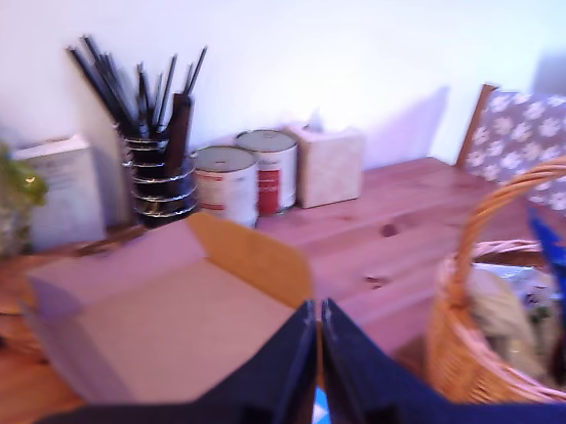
What distance separates the surface at (163, 71) from the surface at (374, 17)? No need to be exact. Use a full sentence.

As the crow flies, the surface at (163, 71) to the surface at (374, 17) is 38 cm.

Between the surface at (102, 376) and the surface at (104, 215), what's closest to the camera? Use a full sentence.

Of the surface at (104, 215) and the surface at (102, 376), the one nearer the lens is the surface at (102, 376).

the depth at the surface at (163, 71)? No need to be exact. Use a full sentence.

Measured from the camera, the surface at (163, 71) is 66 cm away.

